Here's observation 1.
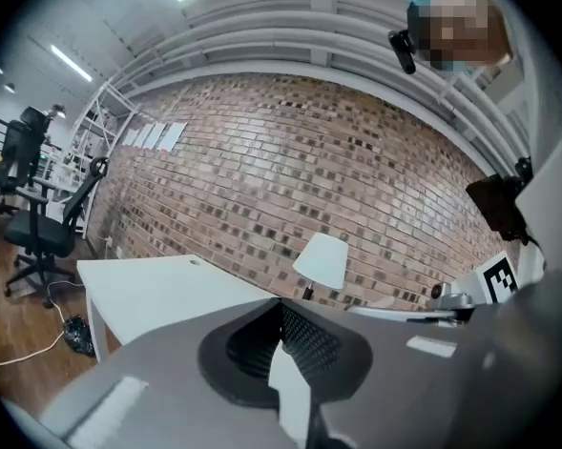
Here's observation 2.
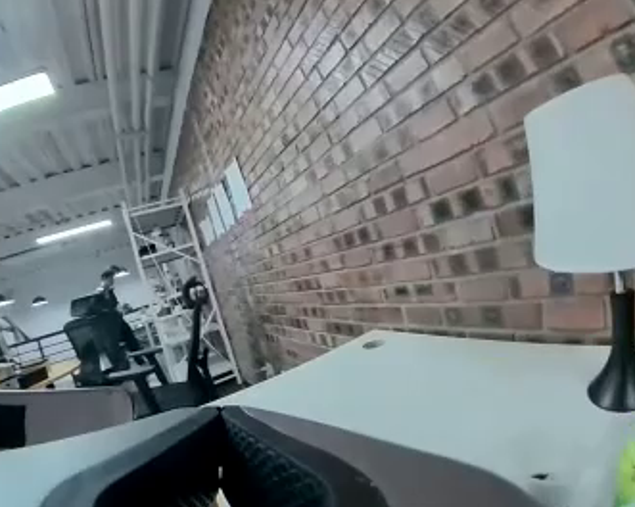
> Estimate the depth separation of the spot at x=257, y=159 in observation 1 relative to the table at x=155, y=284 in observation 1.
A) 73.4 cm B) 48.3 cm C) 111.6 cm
B)
